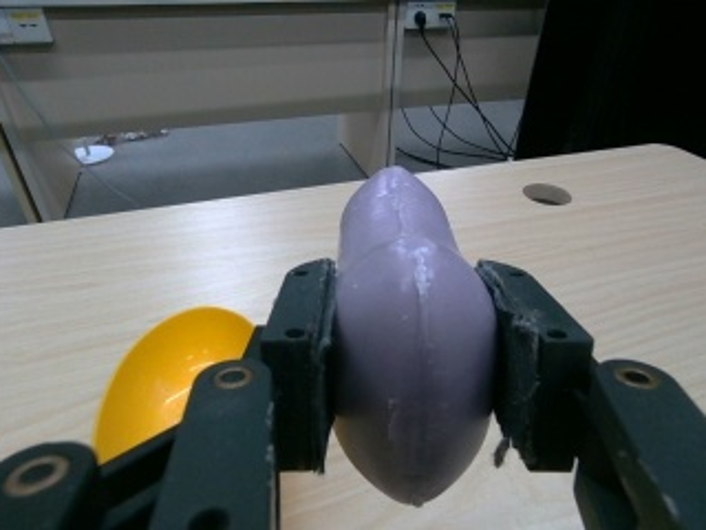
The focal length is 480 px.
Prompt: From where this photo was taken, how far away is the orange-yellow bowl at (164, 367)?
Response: approximately 235 mm

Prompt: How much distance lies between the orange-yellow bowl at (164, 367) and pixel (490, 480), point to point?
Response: approximately 169 mm

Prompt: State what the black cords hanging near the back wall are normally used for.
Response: They are normally used to carry electrical power or signals to devices.

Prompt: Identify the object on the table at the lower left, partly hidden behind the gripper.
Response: It is a yellow bowl.

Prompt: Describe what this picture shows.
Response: A dark two-jawed gripper holds a smooth purple object above a light wooden table, with a yellow bowl to the left and an office partition with cables behind.

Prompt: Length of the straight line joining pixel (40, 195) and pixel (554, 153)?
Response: approximately 1907 mm

